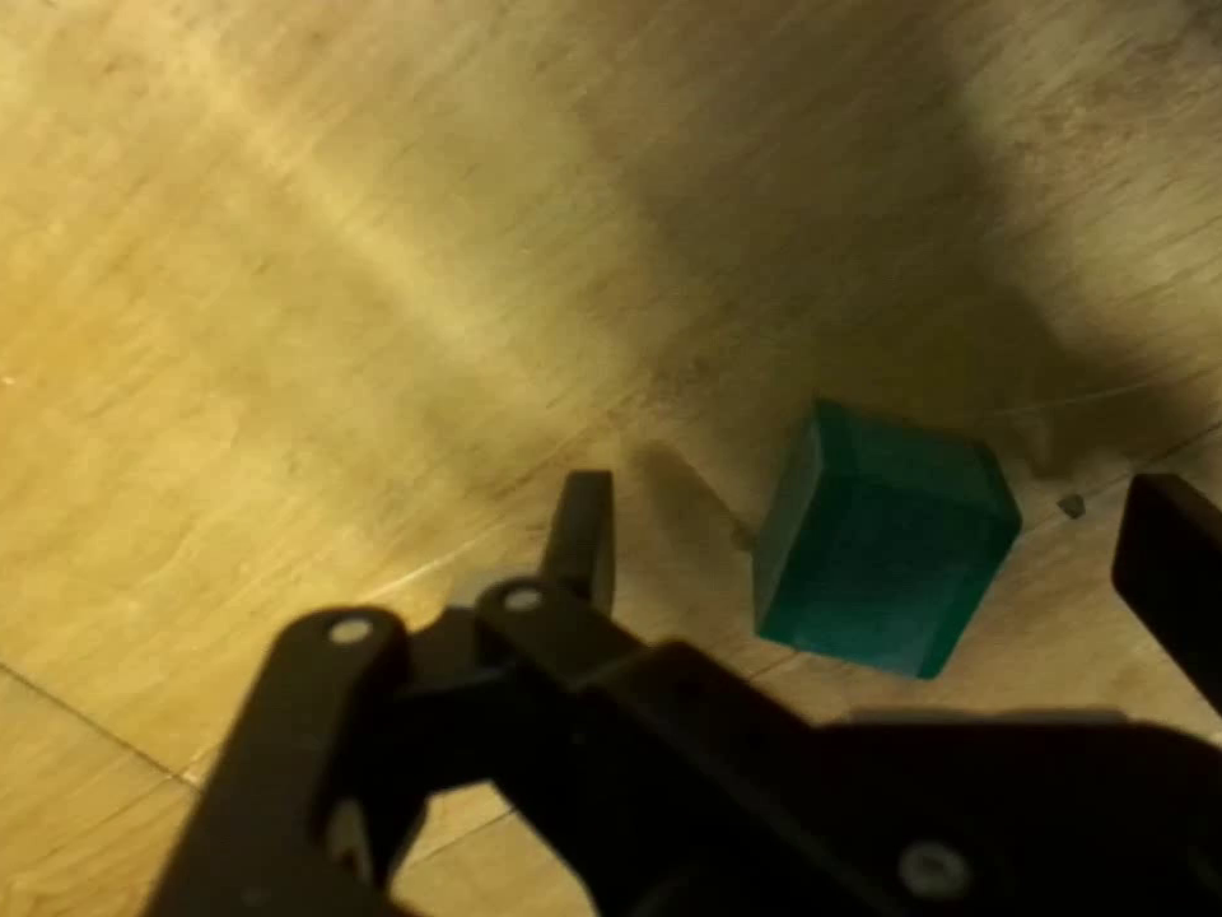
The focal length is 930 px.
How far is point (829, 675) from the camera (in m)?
0.215
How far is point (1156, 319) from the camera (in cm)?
17.1
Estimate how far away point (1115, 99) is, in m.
0.154
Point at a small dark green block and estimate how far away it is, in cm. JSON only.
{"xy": [884, 562], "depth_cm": 15.9}
